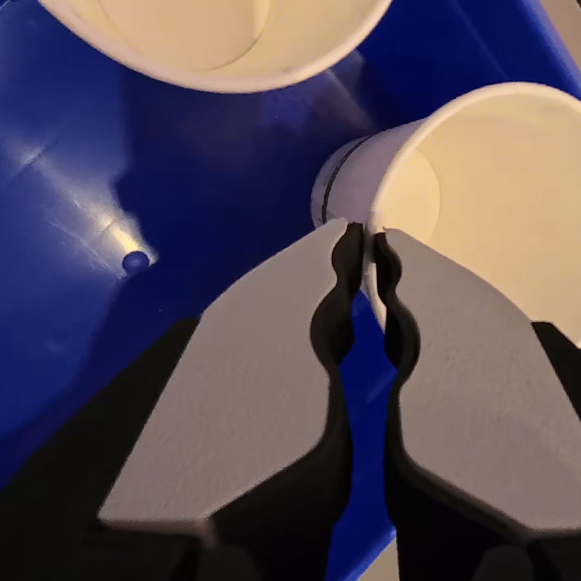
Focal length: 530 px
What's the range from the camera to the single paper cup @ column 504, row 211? About 17.5 cm.
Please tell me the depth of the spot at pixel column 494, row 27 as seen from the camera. About 15.1 cm.
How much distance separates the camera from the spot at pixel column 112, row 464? About 7.4 cm.
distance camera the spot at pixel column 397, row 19 About 18.6 cm.
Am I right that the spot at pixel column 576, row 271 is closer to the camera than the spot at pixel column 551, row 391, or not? No.
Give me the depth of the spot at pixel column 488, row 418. About 7.3 cm.
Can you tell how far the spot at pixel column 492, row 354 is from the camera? About 8.3 cm.
